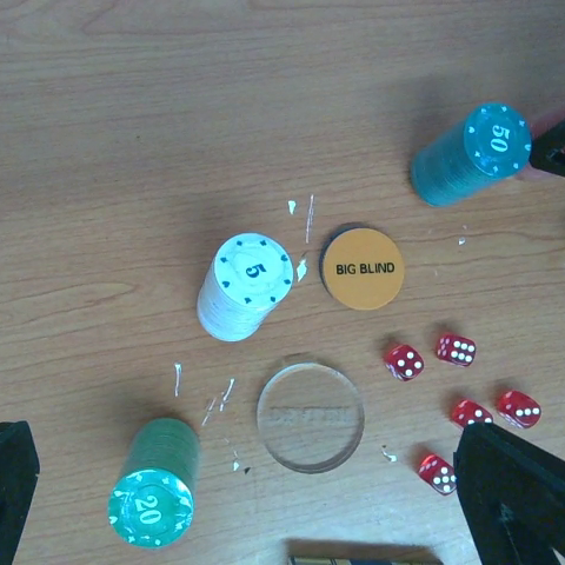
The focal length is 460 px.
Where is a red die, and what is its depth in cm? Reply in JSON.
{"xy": [518, 406], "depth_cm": 25.8}
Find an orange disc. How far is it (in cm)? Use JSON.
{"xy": [360, 261], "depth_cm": 27.0}
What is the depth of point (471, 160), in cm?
22.6
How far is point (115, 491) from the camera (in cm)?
20.4
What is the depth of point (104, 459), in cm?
26.1
